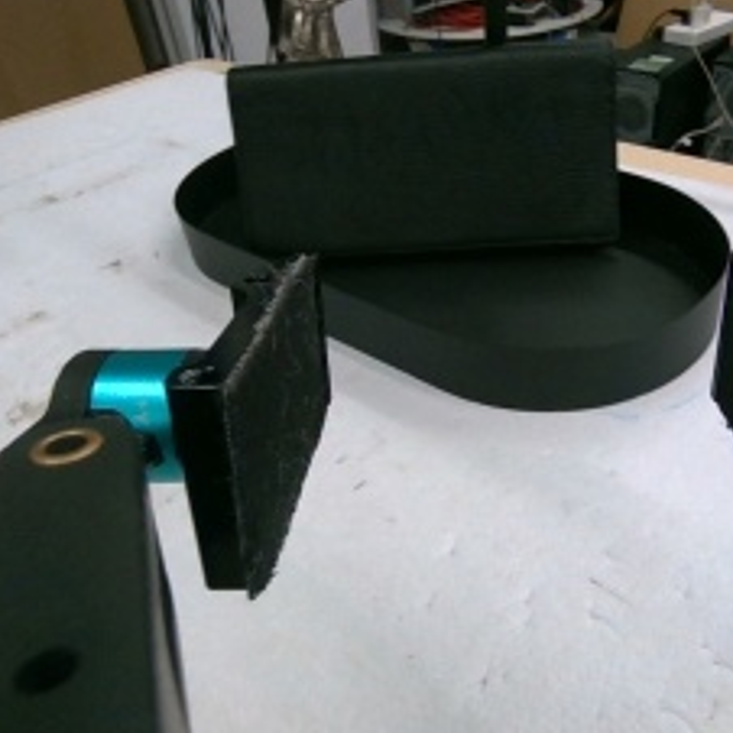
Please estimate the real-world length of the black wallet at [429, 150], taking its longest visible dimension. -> Roughly 18.2 centimeters
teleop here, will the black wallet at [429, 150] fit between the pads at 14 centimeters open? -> Yes
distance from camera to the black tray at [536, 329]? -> Roughly 30.3 centimeters
